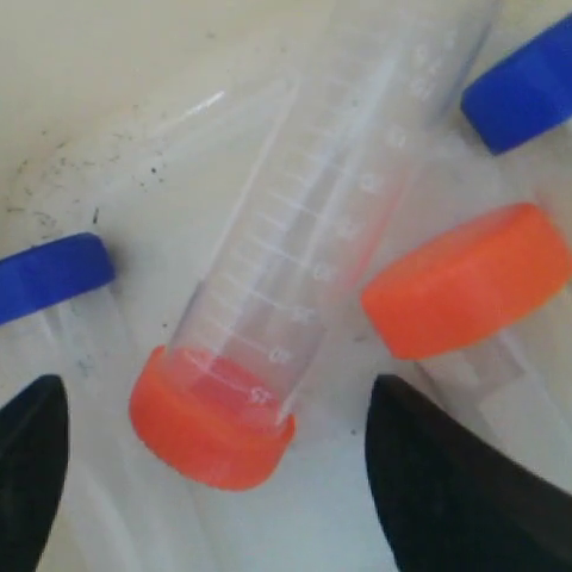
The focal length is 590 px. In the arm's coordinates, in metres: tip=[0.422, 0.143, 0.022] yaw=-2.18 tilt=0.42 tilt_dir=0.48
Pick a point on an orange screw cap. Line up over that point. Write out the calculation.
Orange screw cap: pixel (212, 430)
Going straight down, the gripper lands at: (222, 416)
Gap right in the picture ≈ 0.002 m
Gap up in the picture ≈ 0.001 m
Picture right, in the arm's axes = (cos(yaw), sin(yaw)) = (cos(-2.18), sin(-2.18)) = (-0.572, -0.820)
Picture up, in the arm's axes = (-sin(yaw), cos(yaw)) = (0.820, -0.572)
Move = gap right × picture right + gap up × picture up = 0.002 × (-0.572, -0.820) + 0.001 × (0.820, -0.572) = (0.000, -0.002) m
New position = tip + move = (0.422, 0.143) + (0.000, -0.002) = (0.422, 0.141) m
Length of the move = √(0.000² + (-0.002)²) = 0.002 m
Lined up before moving (within 0.02 m)? 0.002 < 0.02, so yes
